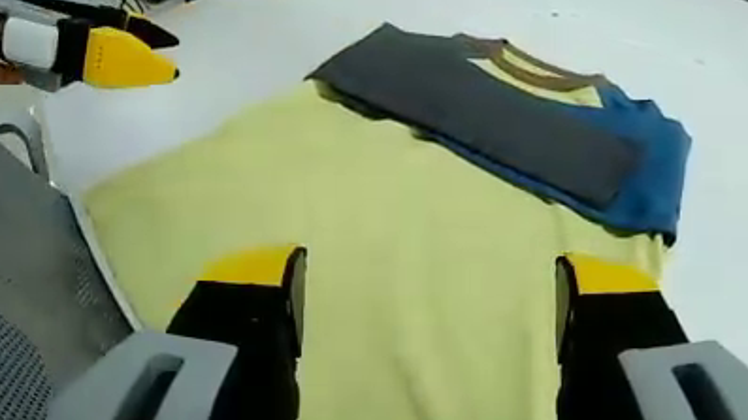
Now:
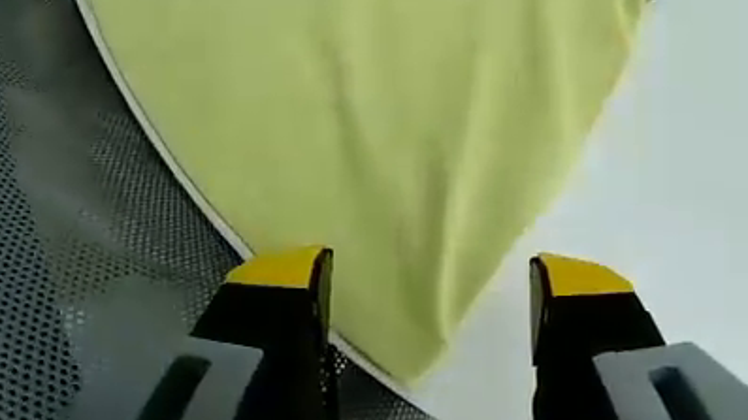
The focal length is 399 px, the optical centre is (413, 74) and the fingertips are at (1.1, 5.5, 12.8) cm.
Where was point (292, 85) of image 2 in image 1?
[370, 402]
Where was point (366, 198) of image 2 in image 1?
out of view
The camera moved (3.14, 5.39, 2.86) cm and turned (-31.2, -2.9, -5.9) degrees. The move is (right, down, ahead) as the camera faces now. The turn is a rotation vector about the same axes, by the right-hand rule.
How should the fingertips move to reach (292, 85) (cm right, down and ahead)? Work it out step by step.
Same point in image 1: (370, 402)
Lens distortion: too large to triangulate
Depth by eye ~ 17.4 cm
Right of the camera = (x - centre x) * depth / focal length = (292 - 413) * 17.4 / 399 = -5.3 cm
Down from the camera = (y - centre y) * depth / focal length = (85 - 74) * 17.4 / 399 = 0.5 cm
From the fingertips = (right, down, depth) - fingertips = (-5.3, 0.5, 17.4) - (1.1, 5.5, 12.8) = (-6.4, -5.0, 4.6) cm
Would closing now pinch that exact spot? no
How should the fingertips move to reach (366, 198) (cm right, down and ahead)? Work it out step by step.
Same point in image 1: out of view, so can't triangulate
Depth by eye ~ 15.3 cm
Right of the camera ~ -1.9 cm
Down from the camera ~ 5.0 cm
From the fingertips = (right, down, depth) - fingertips = (-1.9, 5.0, 15.3) - (1.1, 5.5, 12.8) = (-3.0, -0.5, 2.5) cm
Would closing now pinch that exact spot? no
